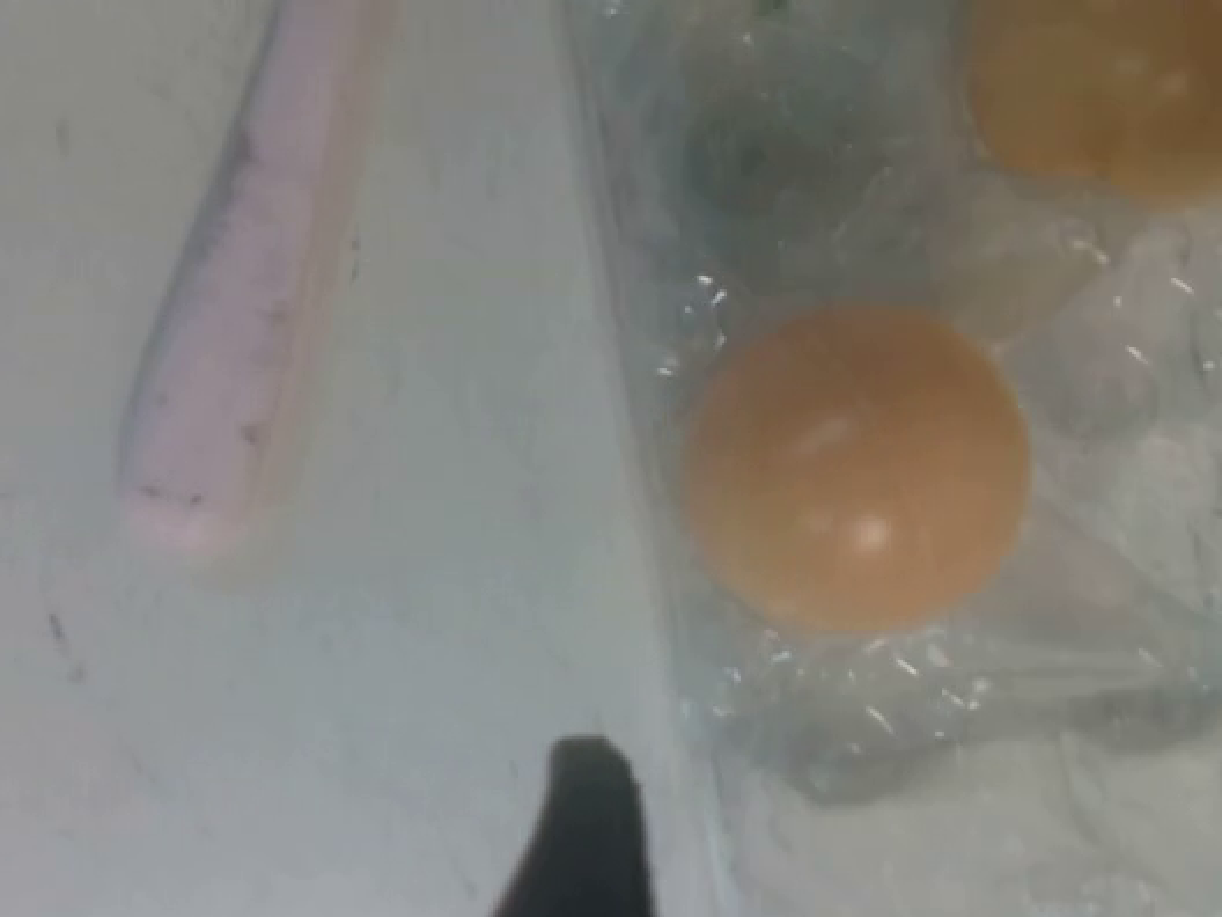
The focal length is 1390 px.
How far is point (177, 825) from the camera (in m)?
0.23
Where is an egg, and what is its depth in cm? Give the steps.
Position in the image: (859, 452)
Endpoints: (683, 470), (1028, 470)
Size in pixels = 1028 - 683 = 345 px
Real size ≈ 4.6 cm
Distance = focal length · real size / size in pixels = 1390 · 4.6 / 345 = 18.5 cm
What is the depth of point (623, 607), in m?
0.23
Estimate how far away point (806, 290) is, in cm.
21.0
